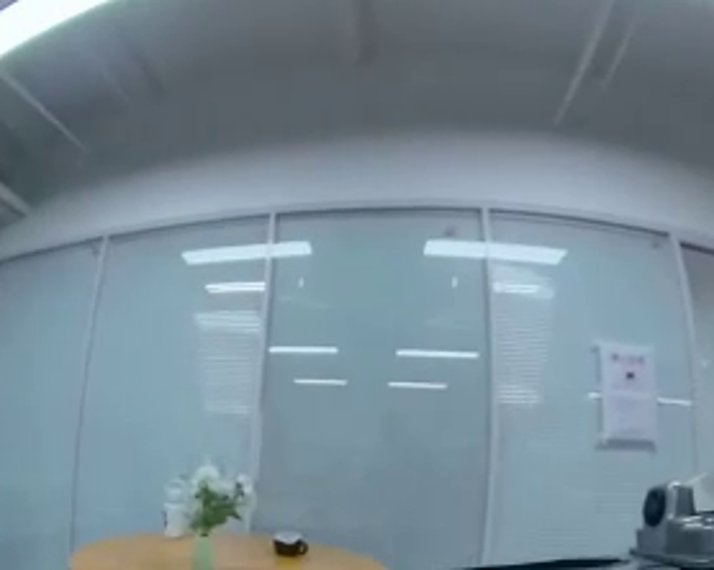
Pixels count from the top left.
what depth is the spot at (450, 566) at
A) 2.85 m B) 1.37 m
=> B
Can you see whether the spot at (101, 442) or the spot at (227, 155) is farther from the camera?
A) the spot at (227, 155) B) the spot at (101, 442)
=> A
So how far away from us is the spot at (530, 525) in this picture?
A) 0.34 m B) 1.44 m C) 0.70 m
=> B
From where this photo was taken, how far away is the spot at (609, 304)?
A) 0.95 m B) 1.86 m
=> B
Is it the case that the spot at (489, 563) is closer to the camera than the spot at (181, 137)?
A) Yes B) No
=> A
